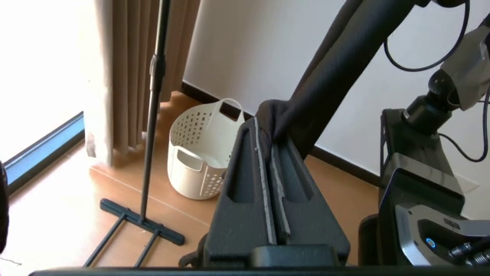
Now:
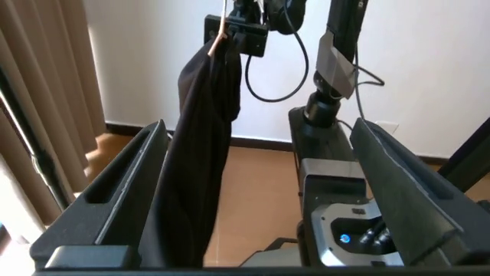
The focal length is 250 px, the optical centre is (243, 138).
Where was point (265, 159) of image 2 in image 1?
[316, 167]
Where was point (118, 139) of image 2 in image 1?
[186, 99]
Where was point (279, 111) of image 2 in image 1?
[348, 125]
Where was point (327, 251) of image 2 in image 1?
[411, 244]
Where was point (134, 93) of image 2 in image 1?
[218, 62]
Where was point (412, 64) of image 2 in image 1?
out of view
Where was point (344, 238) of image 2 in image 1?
[430, 242]
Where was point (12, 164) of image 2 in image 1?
[114, 77]
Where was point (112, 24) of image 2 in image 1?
out of view
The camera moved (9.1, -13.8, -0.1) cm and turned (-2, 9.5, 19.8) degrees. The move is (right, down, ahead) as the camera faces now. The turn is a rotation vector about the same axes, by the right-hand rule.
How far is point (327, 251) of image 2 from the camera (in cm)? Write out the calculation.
Match in image 1: (411, 244)
Lens distortion: small
Without the rotation = (411, 244) rotated by (2, -9.5, -19.8) degrees = (377, 175)
Shift in y = 175 - 251 = -76 px
Pixels from centre = 175 - 138 = 37 px
Depth = (focal length · move down - pixels from centre · move ahead) / shift = (250 · (-13.8) - 37 · (-0.1)) / (-76) = (-3450 - (-3.7)) / (-76) = -3446.3 / (-76) = 45.3 cm
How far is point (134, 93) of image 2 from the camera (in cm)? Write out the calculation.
Match in image 1: (218, 62)
Lens distortion: small
Without the rotation = (218, 62) rotated by (2, -9.5, -19.8) degrees = (148, 70)
Shift in y = 70 - 93 = -23 px
Pixels from centre = 70 - 138 = -68 px
Depth = (focal length · move down - pixels from centre · move ahead) / shift = (250 · (-13.8) - (-68) · (-0.1)) / (-23) = (-3450 - 6.8) / (-23) = -3456.8 / (-23) = 150.3 cm
